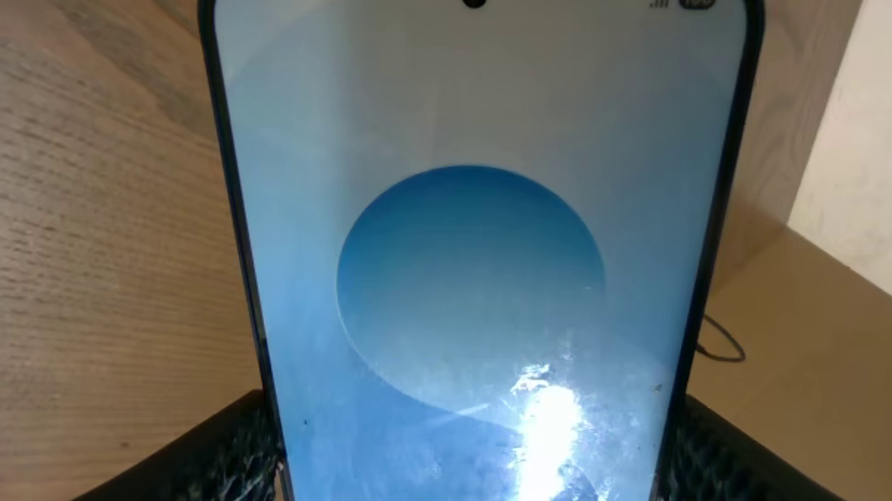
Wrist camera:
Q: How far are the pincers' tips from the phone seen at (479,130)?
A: About 57 mm straight-line.
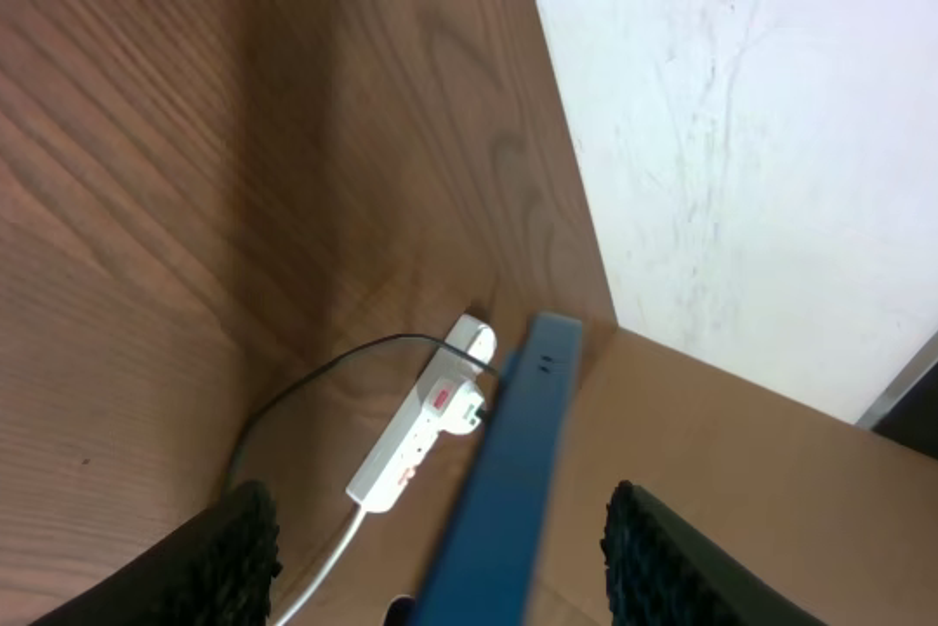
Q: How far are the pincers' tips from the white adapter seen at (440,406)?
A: About 421 mm straight-line.
